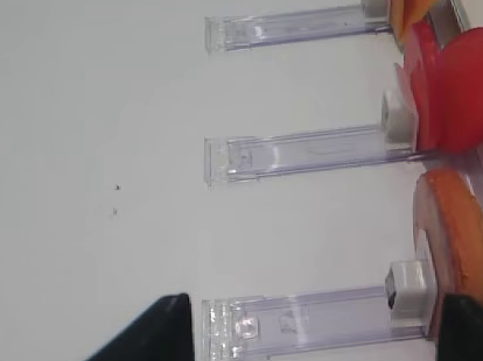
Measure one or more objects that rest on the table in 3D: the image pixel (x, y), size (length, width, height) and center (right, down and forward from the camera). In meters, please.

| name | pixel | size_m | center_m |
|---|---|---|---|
| clear plastic dispenser rack | [392, 139] | [0.154, 0.036, 0.043] | [0.047, -0.033, 0.384] |

